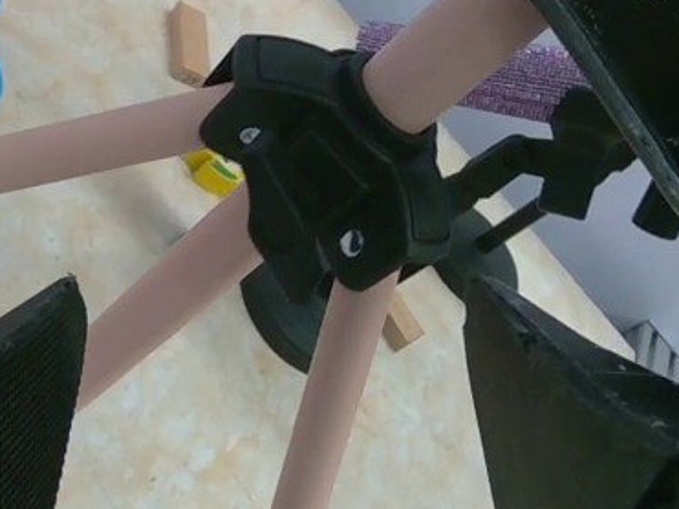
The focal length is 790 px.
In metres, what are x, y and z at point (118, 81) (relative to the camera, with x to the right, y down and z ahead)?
(-0.154, -0.120, 0.531)

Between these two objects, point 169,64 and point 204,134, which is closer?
point 204,134

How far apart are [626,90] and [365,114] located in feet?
0.16

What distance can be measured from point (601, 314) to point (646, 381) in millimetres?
788

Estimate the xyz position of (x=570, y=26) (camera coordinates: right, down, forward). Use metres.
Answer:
(0.039, -0.039, 0.136)

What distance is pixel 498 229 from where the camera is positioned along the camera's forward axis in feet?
2.28

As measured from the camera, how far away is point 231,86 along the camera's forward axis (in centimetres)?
16.7

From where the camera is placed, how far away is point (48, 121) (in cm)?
46.9

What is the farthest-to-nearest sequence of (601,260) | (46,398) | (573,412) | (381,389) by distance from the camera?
(601,260)
(381,389)
(46,398)
(573,412)

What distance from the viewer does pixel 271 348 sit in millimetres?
502

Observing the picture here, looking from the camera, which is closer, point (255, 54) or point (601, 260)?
point (255, 54)

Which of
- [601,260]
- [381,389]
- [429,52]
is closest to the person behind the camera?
[429,52]

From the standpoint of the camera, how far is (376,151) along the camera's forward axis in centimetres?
16.3

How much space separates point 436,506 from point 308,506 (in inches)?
14.15

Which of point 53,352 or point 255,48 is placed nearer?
point 53,352

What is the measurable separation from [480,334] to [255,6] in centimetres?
62.5

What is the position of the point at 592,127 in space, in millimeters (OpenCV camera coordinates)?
(123, -63, 396)

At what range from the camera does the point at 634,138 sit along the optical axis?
0.15m

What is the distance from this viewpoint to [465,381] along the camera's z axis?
62.6 centimetres

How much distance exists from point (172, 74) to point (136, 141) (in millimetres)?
420

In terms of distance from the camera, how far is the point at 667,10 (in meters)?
0.14

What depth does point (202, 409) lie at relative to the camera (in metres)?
0.44

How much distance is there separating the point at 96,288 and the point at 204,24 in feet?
0.89
